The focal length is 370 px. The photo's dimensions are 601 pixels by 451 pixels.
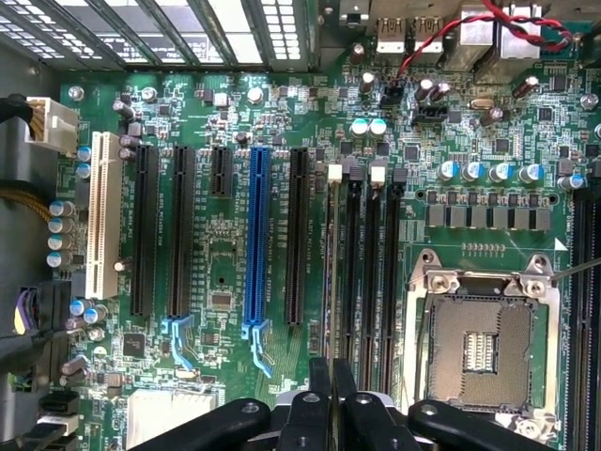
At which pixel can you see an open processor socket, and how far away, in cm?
(484, 343), 18.8 cm

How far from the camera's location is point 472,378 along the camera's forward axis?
18.8 centimetres

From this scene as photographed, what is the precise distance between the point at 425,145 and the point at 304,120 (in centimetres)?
6.5

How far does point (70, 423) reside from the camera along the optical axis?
0.647ft

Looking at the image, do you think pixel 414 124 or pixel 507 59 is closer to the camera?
pixel 507 59

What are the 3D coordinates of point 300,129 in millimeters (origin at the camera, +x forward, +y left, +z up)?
(197, 0, 54)

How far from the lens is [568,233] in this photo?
187mm

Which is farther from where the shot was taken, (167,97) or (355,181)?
(167,97)

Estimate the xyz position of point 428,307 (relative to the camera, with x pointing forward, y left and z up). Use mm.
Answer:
(190, -66, -40)

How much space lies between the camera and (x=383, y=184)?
19.1 cm

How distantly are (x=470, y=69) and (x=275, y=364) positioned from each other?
0.18 metres

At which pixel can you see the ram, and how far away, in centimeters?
(331, 273), 19.4 centimeters

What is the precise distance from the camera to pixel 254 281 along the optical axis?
0.19m

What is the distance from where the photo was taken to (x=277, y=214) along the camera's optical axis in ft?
0.65

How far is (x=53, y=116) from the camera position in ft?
0.60

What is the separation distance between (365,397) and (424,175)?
12.6 centimetres

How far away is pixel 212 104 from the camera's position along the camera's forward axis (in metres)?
0.20

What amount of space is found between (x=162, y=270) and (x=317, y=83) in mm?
131
